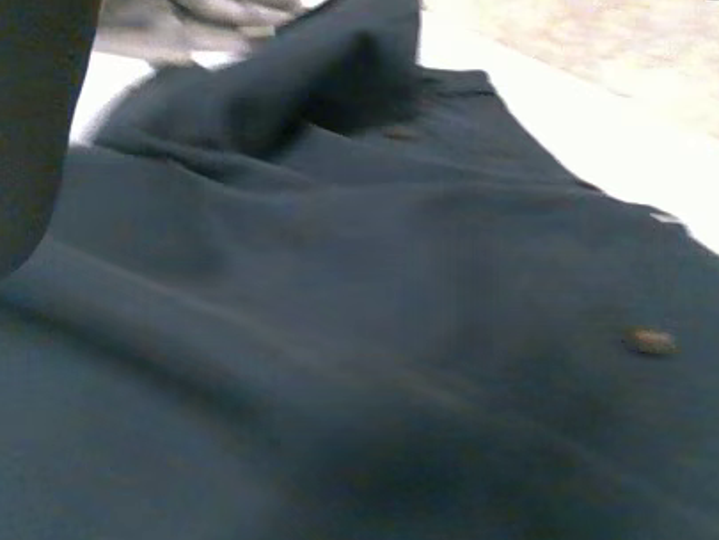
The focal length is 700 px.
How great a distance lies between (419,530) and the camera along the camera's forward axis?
0.808ft

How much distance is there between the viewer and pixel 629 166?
0.583m

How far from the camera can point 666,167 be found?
0.585 metres

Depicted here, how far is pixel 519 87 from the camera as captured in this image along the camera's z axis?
27.06 inches

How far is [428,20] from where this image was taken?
815mm

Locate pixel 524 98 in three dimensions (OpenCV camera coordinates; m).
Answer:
(0.162, -0.168, 0.670)

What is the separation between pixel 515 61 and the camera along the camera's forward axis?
740 millimetres

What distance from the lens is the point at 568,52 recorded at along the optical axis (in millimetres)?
719

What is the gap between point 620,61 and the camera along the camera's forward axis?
2.231 ft

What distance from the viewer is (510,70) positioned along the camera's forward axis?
721 mm

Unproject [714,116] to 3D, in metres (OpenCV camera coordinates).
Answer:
(0.331, -0.143, 0.627)
